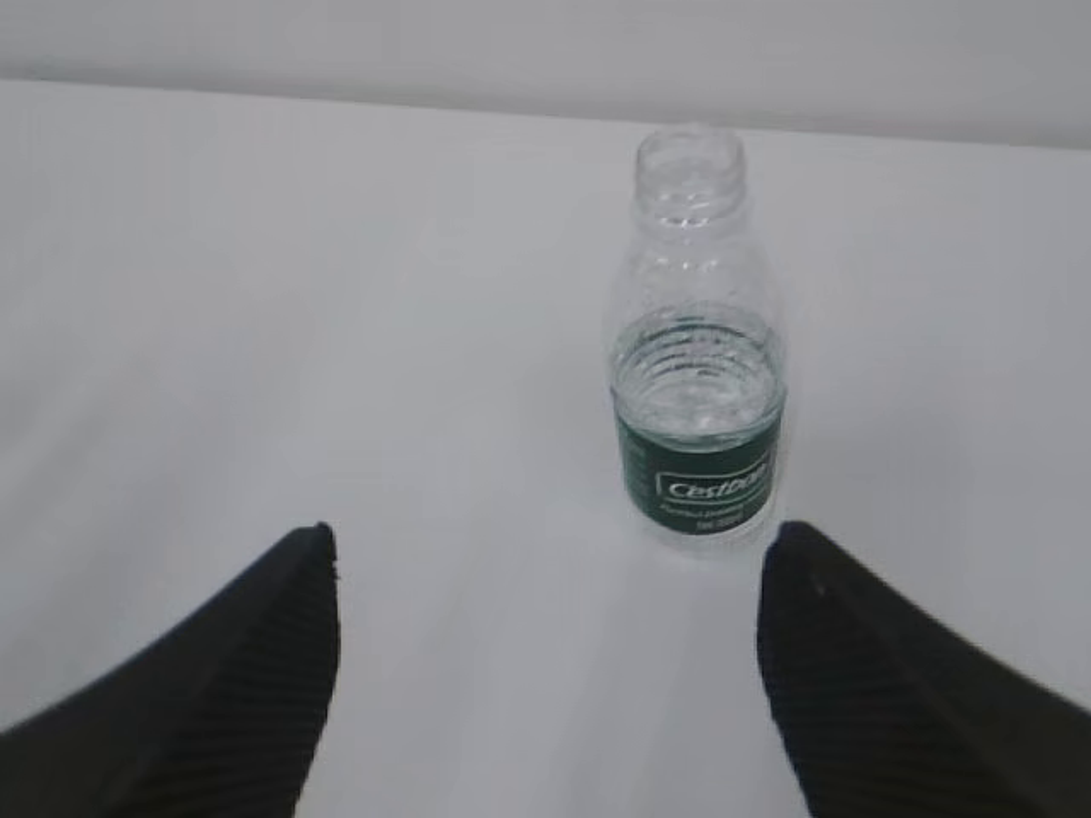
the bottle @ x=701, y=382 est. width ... 5.6cm
